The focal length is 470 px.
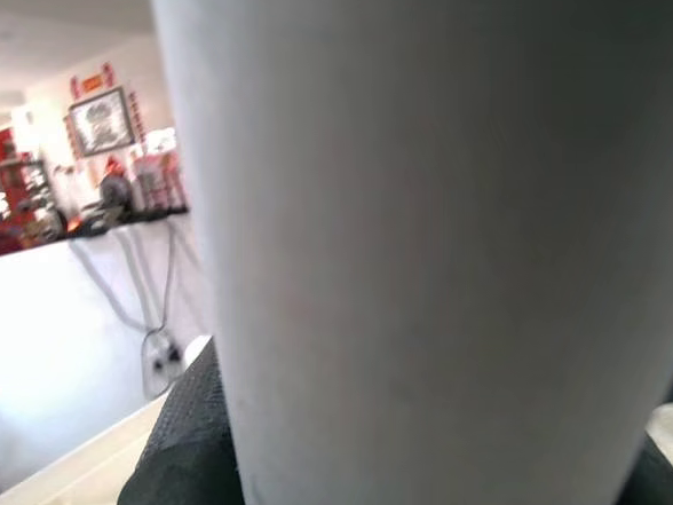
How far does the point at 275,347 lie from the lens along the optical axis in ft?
0.185

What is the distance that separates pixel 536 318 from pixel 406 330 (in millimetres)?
14

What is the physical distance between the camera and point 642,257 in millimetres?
48

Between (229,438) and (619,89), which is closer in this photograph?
(619,89)

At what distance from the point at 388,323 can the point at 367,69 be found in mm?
27

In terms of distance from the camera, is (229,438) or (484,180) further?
(229,438)

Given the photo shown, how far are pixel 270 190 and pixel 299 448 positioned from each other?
34 millimetres

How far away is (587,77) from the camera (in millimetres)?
41

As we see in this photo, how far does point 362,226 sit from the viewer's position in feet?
0.158

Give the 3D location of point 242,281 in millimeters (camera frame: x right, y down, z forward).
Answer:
(-11, 3, 55)

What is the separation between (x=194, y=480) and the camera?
6.1 centimetres

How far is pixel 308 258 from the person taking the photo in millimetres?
51

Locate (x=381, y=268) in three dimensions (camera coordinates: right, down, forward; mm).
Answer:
(5, 2, 49)

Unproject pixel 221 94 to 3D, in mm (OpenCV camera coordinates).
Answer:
(-12, -17, 48)

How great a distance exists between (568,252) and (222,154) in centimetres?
3.8

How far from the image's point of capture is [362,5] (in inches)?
1.62

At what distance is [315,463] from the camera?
0.202ft

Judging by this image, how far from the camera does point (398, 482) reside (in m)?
0.061

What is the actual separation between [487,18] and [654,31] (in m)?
0.014
